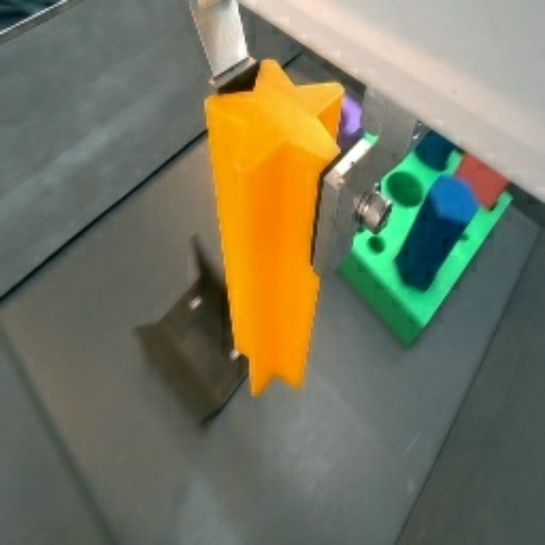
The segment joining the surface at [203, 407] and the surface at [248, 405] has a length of 5.6 centimetres.
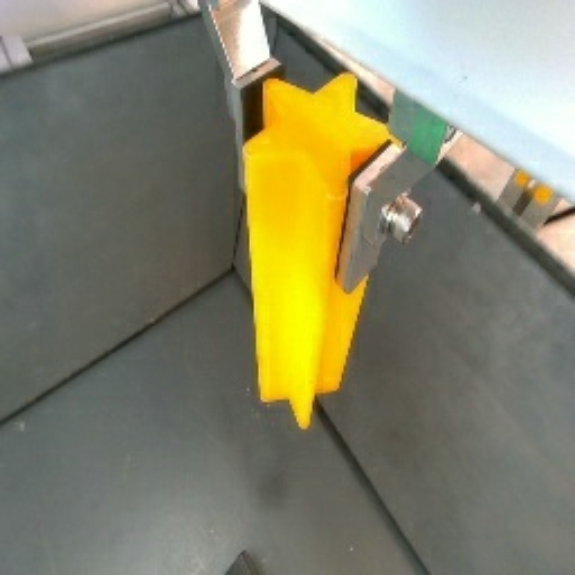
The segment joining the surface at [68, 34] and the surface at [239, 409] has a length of 72.1 centimetres.
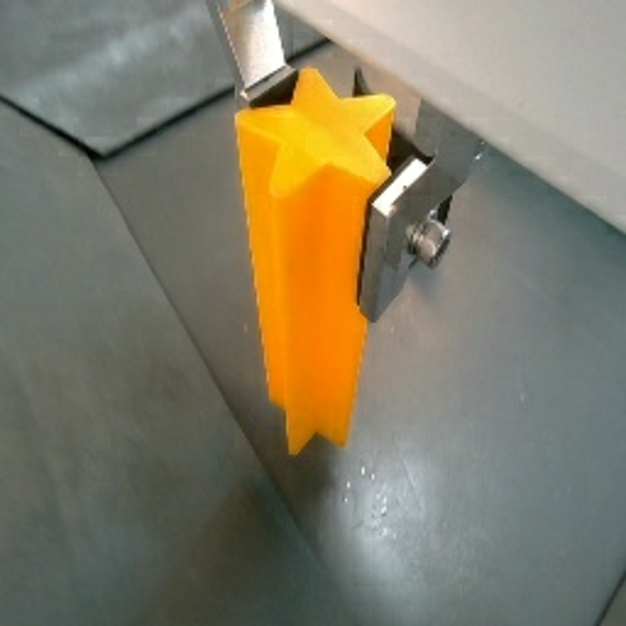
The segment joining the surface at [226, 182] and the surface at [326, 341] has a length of 27.7 centimetres.
